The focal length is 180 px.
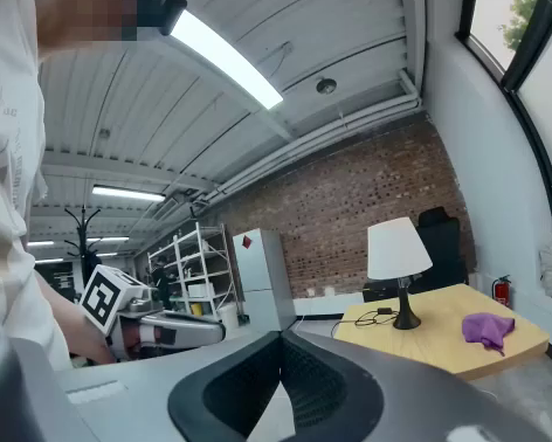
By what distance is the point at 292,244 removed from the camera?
2.76 meters

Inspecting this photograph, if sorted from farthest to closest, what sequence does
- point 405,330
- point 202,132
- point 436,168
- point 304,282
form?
1. point 304,282
2. point 202,132
3. point 436,168
4. point 405,330

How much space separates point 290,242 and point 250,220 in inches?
36.37

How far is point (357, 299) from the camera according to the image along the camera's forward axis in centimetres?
212.7

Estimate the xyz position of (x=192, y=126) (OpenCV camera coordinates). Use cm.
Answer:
(-108.3, -125.0, 210.3)

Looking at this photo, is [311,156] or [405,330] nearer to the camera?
[405,330]

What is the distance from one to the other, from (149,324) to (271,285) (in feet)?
7.30

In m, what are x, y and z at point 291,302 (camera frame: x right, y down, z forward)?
(0.246, 1.270, 2.572)

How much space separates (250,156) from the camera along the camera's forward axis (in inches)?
121.31

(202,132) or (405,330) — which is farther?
(202,132)

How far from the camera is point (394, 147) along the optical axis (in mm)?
2043

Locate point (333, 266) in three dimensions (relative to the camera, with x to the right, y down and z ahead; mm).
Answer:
(825, 630, 2376)

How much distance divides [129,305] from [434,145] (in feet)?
9.63

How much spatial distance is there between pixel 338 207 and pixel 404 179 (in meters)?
0.95

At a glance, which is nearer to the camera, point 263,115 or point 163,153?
point 263,115

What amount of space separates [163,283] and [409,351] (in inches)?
161.89

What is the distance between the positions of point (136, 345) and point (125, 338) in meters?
0.02

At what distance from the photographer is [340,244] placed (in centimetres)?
235.1

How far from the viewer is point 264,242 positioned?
7.944 feet

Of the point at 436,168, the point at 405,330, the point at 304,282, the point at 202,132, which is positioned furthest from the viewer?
the point at 304,282

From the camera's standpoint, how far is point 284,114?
89.76 inches

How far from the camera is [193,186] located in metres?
3.19

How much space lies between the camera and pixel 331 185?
8.179ft
